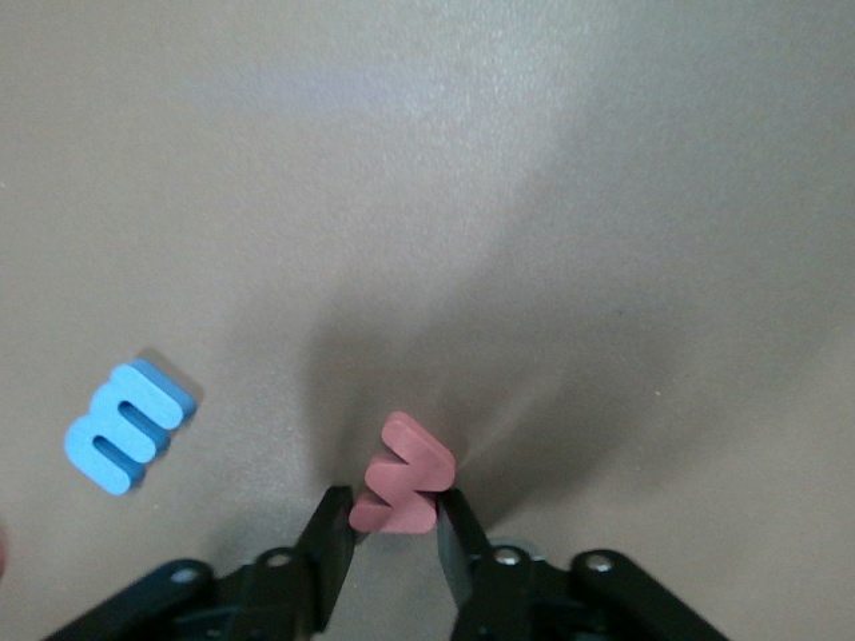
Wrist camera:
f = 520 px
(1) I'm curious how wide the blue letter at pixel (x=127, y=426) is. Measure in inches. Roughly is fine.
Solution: ~1in.
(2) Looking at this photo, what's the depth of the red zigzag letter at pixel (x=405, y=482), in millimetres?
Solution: ~145mm.
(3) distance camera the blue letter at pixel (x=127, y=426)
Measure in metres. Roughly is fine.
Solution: ~0.15m.
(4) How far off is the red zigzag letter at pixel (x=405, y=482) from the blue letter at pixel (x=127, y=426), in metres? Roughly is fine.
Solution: ~0.08m.
